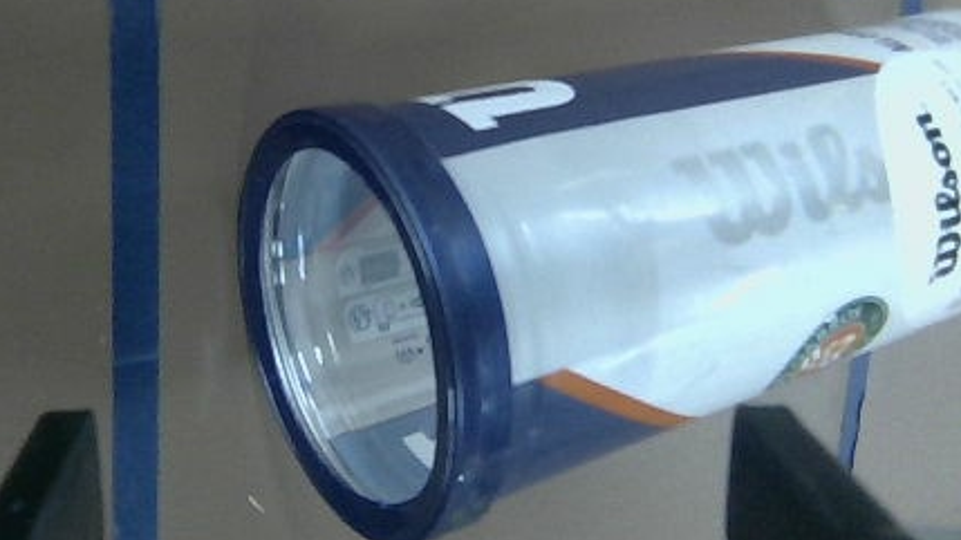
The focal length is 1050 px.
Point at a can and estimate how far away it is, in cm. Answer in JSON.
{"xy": [509, 281], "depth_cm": 16.0}
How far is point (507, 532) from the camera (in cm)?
27.3
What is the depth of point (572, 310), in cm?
16.5
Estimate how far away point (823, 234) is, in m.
0.194
